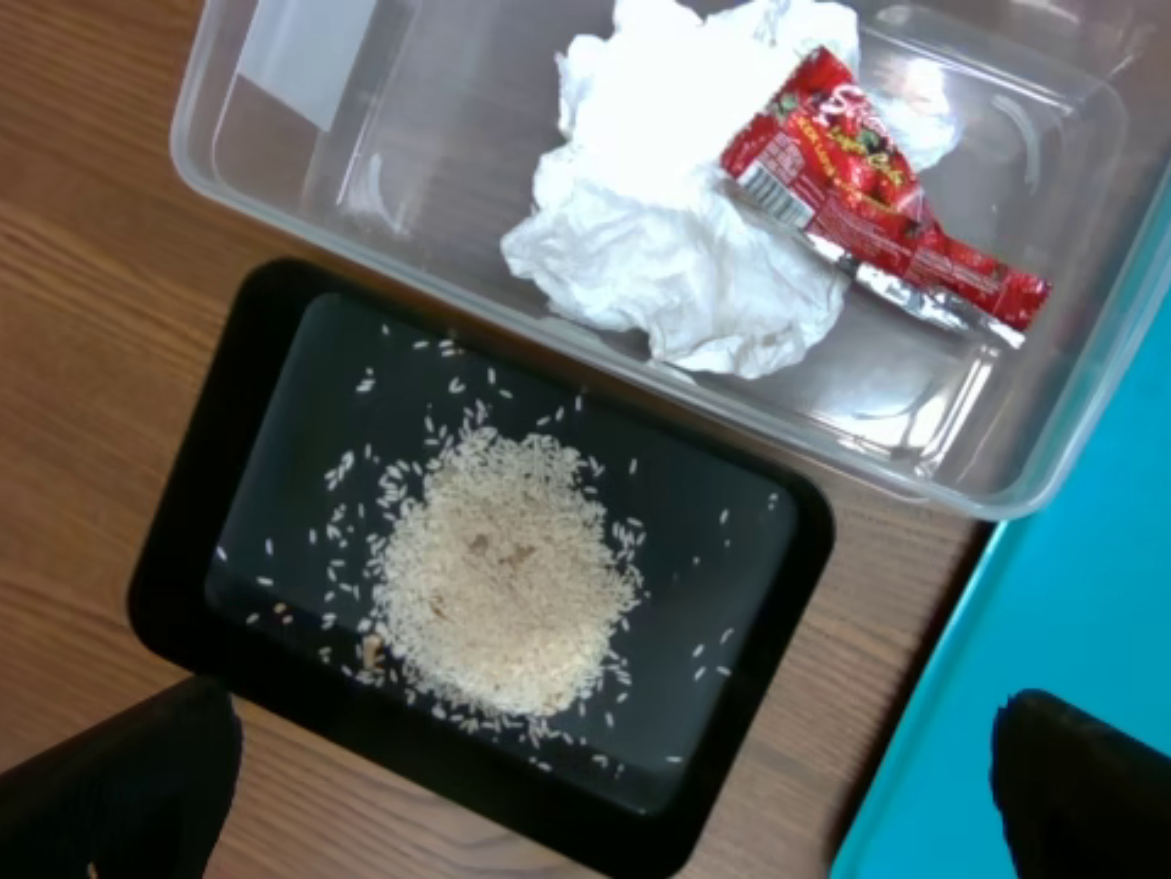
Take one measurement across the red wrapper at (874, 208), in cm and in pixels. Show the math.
Physical size ~ 12.2 cm
Edge pixels: (771, 105), (993, 328)
Apparent size = sqrt((993 - 771)**2 + (328 - 105)**2) = 315 px
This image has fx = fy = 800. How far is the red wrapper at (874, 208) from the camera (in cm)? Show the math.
Depth = focal length * physical size / apparent size = 800 * 12.2 / 315 = 31.0 cm
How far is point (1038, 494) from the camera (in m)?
0.24
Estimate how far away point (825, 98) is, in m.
0.31
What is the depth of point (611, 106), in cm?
32.6
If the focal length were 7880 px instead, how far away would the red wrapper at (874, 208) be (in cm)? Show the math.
Depth = focal length * physical size / apparent size = 7880 * 12.2 / 315 = 305.2 cm
